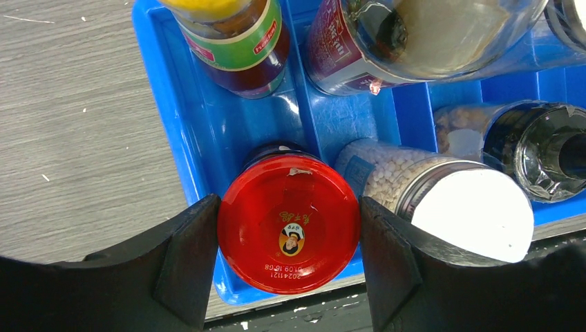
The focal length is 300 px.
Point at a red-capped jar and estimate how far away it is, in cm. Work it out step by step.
Pixel: (289, 214)
Edge pixels: (250, 284), (327, 166)
Apparent size = sqrt((327 - 250)^2 + (284 - 166)^2) = 141 px
Real size: about 6.4 cm
Depth = focal length * real size / apparent size = 300 * 6.4 / 141 = 13.6 cm
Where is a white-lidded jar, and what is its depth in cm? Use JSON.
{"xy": [458, 200], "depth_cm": 12.3}
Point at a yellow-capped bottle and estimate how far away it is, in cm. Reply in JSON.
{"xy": [235, 31], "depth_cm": 9.3}
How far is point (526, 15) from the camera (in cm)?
8.2
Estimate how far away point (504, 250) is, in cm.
12.8
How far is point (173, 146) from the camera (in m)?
0.181
